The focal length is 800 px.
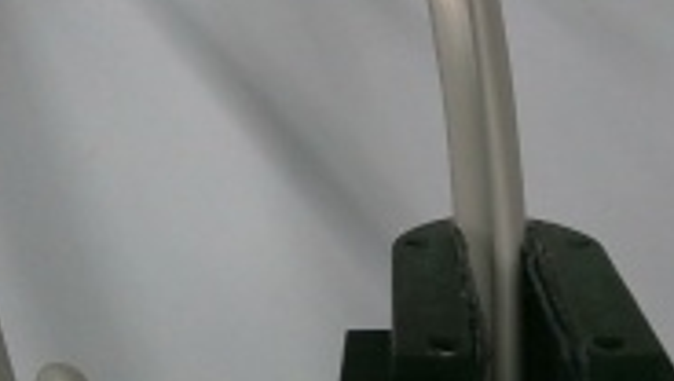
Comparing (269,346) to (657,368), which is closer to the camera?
(657,368)

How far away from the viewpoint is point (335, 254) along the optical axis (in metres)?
0.189

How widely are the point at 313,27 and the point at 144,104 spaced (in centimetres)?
4.9

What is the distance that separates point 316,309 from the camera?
7.27 inches

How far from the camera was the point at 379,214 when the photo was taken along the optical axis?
0.627ft

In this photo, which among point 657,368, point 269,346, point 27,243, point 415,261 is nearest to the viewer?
point 657,368

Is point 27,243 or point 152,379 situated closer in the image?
point 152,379

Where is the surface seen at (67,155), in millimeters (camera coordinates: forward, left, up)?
(215, 69, 9)

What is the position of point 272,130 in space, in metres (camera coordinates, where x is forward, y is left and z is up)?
(0.206, 0.016, 0.015)

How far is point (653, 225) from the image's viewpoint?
176 millimetres

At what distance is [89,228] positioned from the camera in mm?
205

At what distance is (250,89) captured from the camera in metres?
0.212

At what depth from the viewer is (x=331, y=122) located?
20.4cm

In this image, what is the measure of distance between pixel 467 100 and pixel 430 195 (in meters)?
0.086

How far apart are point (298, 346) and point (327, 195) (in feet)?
0.122

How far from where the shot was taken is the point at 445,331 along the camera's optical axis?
0.080 metres

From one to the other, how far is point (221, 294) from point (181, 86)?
0.060 m

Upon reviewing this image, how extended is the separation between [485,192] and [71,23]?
0.543 feet

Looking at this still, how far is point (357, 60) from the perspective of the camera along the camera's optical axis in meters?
0.210

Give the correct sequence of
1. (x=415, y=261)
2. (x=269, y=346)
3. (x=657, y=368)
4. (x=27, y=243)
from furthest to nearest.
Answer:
(x=27, y=243) > (x=269, y=346) > (x=415, y=261) > (x=657, y=368)

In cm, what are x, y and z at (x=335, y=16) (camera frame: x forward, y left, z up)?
(21.6, 0.0, 4.6)

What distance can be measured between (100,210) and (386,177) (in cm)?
7.2

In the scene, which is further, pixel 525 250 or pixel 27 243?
pixel 27 243
